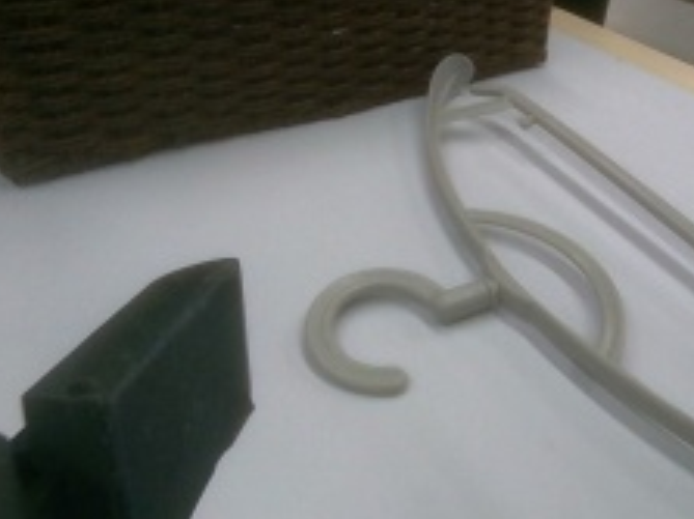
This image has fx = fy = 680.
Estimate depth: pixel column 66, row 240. Approx. 344 mm
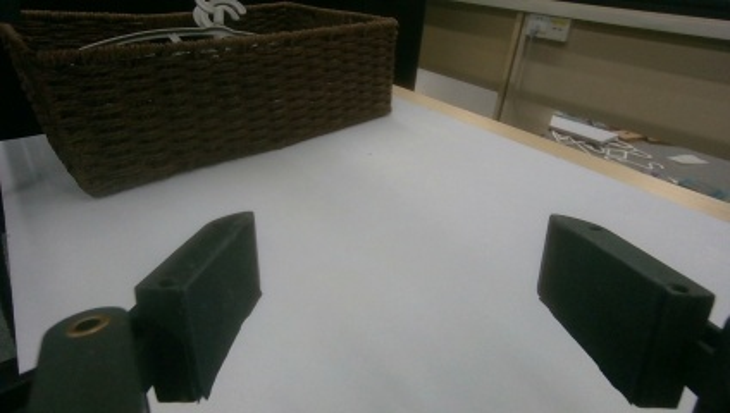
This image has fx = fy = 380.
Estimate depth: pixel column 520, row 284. Approx. 265 mm
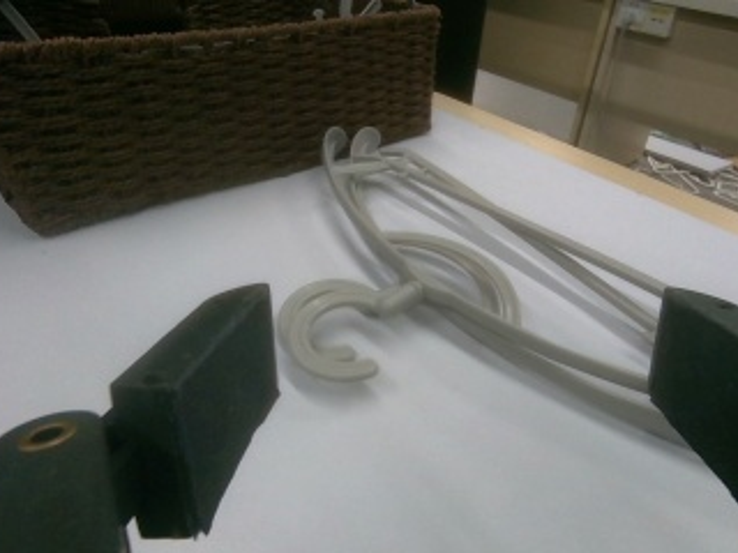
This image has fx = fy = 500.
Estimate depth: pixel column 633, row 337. Approx. 292 mm
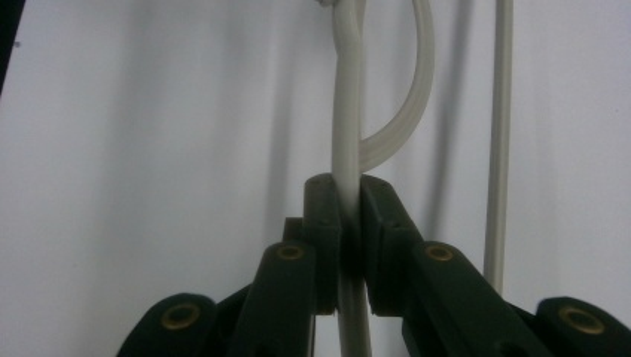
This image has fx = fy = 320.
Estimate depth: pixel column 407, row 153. Approx. 191 mm
